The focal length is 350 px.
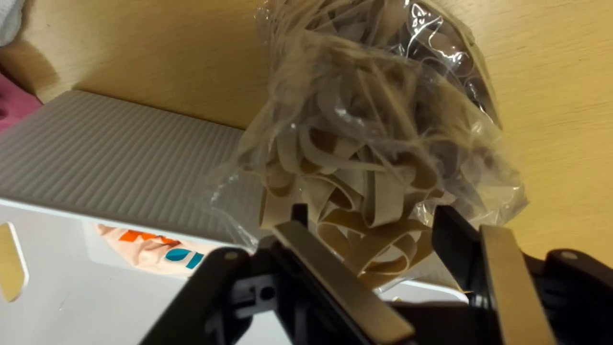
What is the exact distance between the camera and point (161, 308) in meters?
0.475

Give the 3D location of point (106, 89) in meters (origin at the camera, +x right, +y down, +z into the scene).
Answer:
(-0.194, -0.082, 0.338)

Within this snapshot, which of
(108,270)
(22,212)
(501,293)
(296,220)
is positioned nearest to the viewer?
(501,293)

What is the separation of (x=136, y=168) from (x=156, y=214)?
52 mm

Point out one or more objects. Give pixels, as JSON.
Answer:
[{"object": "clear bag", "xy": [503, 199]}]

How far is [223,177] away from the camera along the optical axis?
0.281 m

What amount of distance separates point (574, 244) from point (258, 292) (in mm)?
515

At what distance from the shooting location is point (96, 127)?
11.50 inches

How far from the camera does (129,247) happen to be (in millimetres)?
408

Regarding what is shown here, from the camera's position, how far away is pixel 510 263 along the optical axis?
10.4cm

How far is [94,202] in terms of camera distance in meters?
0.228

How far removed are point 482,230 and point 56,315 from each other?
19.89 inches

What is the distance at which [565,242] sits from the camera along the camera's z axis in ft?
1.525

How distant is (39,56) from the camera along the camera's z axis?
1.047 ft

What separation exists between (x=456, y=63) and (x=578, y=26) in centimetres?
21.0

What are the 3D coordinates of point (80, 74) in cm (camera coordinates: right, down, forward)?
(-21.3, -9.4, 32.9)

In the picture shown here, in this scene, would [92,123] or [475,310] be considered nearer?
[475,310]

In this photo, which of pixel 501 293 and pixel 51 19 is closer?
pixel 501 293
